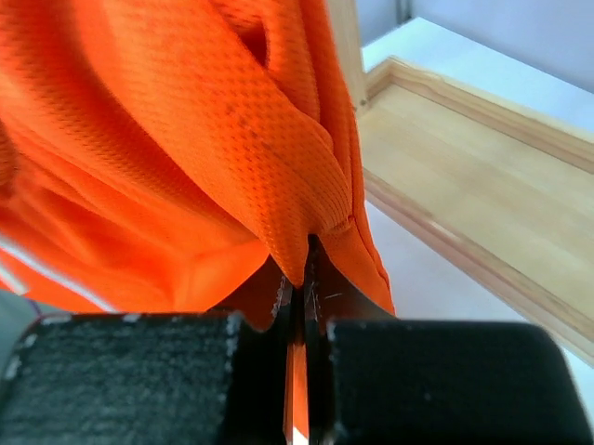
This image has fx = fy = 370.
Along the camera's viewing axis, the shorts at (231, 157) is 9.4cm out.
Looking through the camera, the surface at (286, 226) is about 10.6cm away.
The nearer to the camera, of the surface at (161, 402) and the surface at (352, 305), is the surface at (161, 402).
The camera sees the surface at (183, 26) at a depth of 8.3cm.
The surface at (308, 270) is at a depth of 10.1cm.
